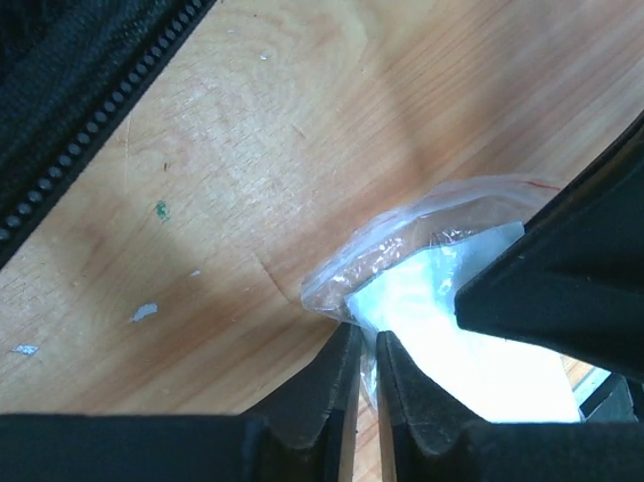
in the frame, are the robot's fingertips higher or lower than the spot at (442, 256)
Lower
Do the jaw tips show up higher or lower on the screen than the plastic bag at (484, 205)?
Lower
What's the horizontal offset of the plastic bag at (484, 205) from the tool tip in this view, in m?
Right 0.039 metres
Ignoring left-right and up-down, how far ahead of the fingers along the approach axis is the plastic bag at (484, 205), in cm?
4.2 centimetres
